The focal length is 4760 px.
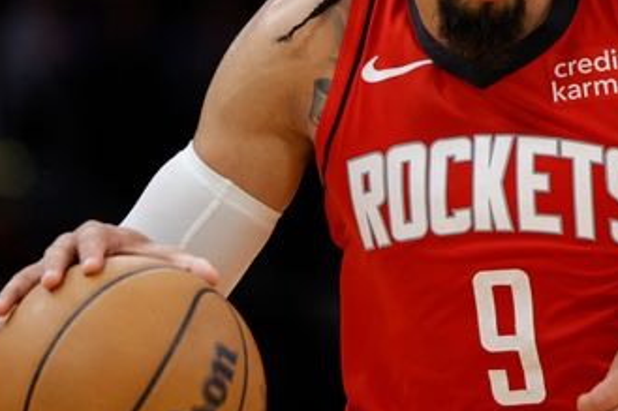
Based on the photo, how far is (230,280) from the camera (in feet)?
32.8

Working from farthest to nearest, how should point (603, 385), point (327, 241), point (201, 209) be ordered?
point (327, 241) > point (201, 209) > point (603, 385)

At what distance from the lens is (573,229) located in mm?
8989

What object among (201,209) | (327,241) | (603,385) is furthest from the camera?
(327,241)

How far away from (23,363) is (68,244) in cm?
35

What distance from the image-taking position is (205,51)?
28.9m

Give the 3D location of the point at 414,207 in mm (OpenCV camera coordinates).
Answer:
(202, 4, 9151)

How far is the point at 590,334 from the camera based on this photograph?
8961 mm

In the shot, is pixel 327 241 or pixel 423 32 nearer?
pixel 423 32

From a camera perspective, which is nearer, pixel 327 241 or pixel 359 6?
pixel 359 6

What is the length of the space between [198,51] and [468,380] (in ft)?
65.4

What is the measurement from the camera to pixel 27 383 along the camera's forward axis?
8.85 meters

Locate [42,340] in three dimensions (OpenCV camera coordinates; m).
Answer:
(-0.50, 0.25, 8.88)

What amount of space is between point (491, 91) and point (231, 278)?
3.46 feet

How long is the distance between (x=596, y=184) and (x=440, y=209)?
32 centimetres

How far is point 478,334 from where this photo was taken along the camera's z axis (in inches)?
356

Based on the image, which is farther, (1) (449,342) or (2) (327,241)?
(2) (327,241)

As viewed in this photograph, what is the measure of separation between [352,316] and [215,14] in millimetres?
19594

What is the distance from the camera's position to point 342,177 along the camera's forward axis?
30.9ft

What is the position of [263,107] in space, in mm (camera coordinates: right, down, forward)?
(-92, -199, 9701)

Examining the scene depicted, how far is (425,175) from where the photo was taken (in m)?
9.14

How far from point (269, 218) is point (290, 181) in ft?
0.32

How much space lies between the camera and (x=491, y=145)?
9.10m
